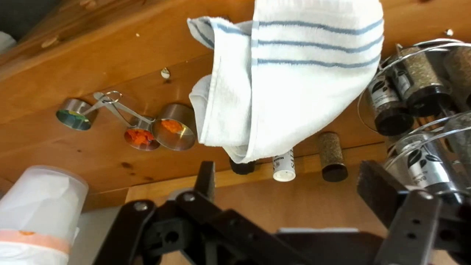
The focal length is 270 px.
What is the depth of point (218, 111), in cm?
35.1
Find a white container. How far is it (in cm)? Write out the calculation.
Position in the image: (284, 167)
Edge pixels: (273, 167), (294, 165)
Size in pixels = sqrt((294 - 273)**2 + (167 - 165)**2) = 21 px
Actual size ~ 3.7 cm
Depth = focal length * actual size / size in pixels = 270 * 3.7 / 21 = 47.6 cm
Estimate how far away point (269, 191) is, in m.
0.612
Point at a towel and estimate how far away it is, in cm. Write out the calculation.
Position in the image: (294, 91)
Edge pixels: (197, 83), (372, 78)
Size in pixels = sqrt((372 - 197)**2 + (83 - 78)**2) = 175 px
Actual size ~ 23.1 cm
Depth = focal length * actual size / size in pixels = 270 * 23.1 / 175 = 35.6 cm
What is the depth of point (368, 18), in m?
0.302
